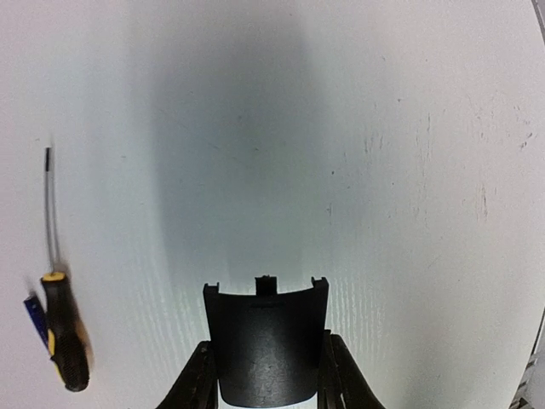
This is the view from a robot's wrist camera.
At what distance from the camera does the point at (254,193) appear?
The camera sees the point at (254,193) at a depth of 14.5cm.
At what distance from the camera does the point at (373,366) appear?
The camera sees the point at (373,366) at a depth of 15.9cm.
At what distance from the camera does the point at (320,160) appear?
The camera sees the point at (320,160) at a depth of 14.3cm.
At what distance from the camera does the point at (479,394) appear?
The camera sees the point at (479,394) at a depth of 16.7cm.
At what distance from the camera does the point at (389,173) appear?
The camera sees the point at (389,173) at a depth of 14.4cm.
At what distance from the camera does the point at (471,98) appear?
The camera sees the point at (471,98) at a depth of 13.9cm.
